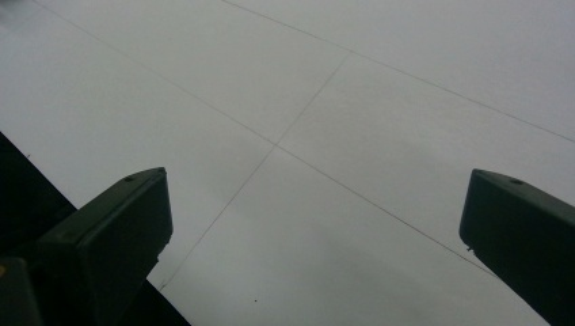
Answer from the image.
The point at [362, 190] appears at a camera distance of 172 mm.
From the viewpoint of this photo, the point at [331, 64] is 215 mm away.
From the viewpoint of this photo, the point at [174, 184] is 193 mm away.
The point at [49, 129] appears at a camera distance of 229 mm.
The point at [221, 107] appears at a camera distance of 213 mm.
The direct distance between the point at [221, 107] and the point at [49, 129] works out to 140 mm.
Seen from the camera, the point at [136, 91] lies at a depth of 232 mm.
